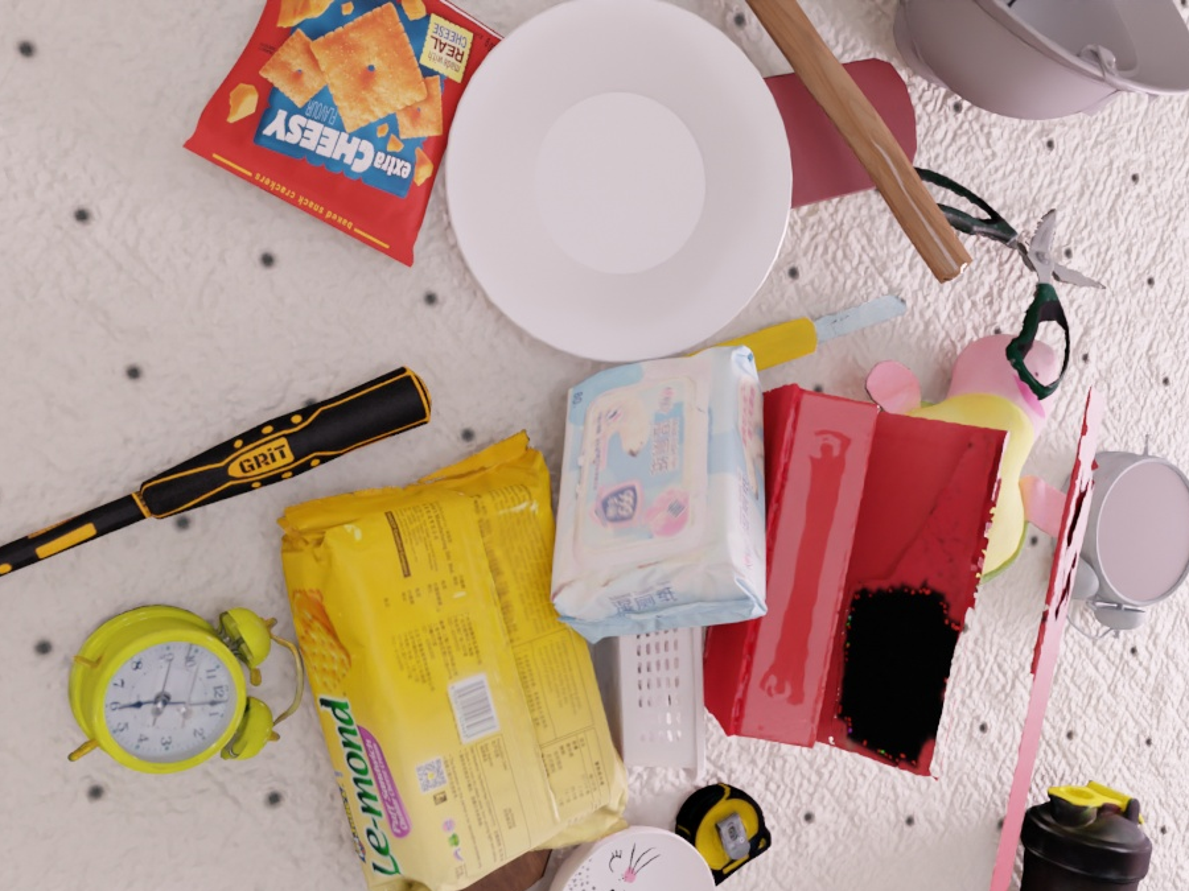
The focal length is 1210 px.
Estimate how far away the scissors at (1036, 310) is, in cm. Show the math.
Edge pixels: (929, 169), (1041, 401)
True span across the line of sight ~ 18.2 cm
Apparent span = sqrt((1041 - 929)**2 + (401 - 169)**2) = 258 px
Depth = focal length * true span / apparent span = 1210 * 18.2 / 258 = 85.4 cm
